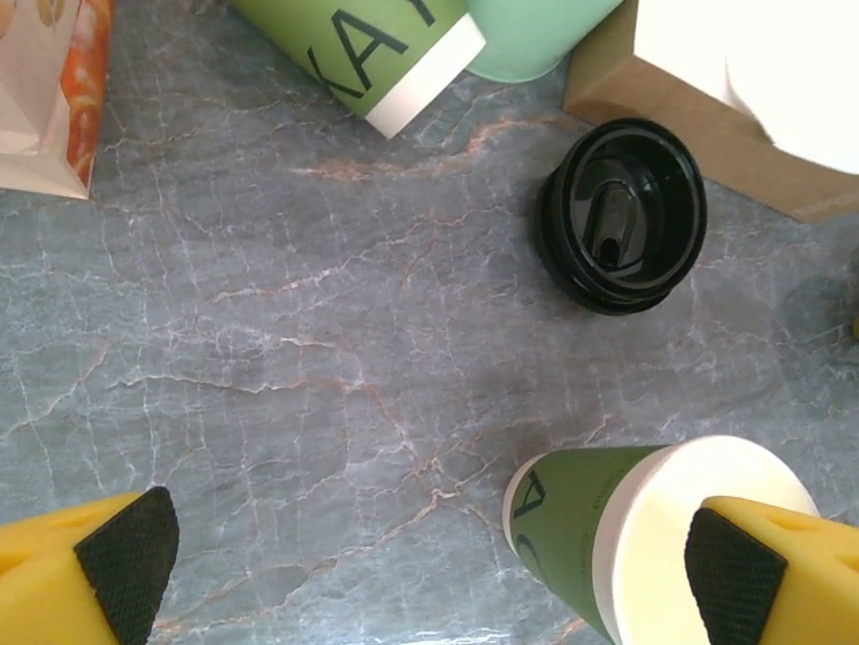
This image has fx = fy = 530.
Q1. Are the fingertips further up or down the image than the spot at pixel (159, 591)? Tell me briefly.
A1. In the image, the fingertips appear further up.

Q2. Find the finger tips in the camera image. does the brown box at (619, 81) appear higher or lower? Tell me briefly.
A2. The brown box at (619, 81) is higher in the camera image.

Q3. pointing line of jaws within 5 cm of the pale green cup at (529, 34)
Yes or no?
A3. no

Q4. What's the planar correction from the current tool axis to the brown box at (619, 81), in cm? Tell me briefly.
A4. Shift 9.6 cm to the right and 6.7 cm up.

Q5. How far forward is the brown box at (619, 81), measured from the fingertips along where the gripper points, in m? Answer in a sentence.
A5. Projected onto the approach axis, the distance from the fingertips to the brown box at (619, 81) comes to 0.227 m.

